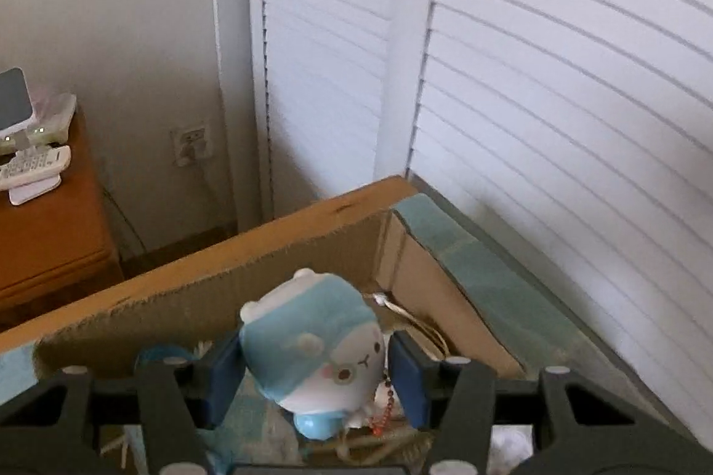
Input: Quick one: depth of the small blue-and-white plush toy? Roughly is fine.
Output: 13 cm
Input: Tell me how wide the small blue-and-white plush toy is. Roughly is fine.
Output: 4 cm
